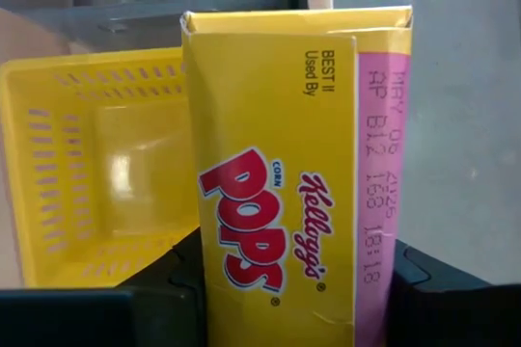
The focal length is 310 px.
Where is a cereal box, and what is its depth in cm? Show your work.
Pixel: (298, 72)
Edge pixels: (197, 182), (400, 176)
Apparent size = sqrt((400 - 197)^2 + (182 - 176)^2) = 203 px
True size ≈ 3.6 cm
Depth = focal length * true size / apparent size = 310 * 3.6 / 203 = 5.5 cm
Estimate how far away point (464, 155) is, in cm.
115.5
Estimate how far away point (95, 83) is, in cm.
16.3
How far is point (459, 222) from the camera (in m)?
1.165
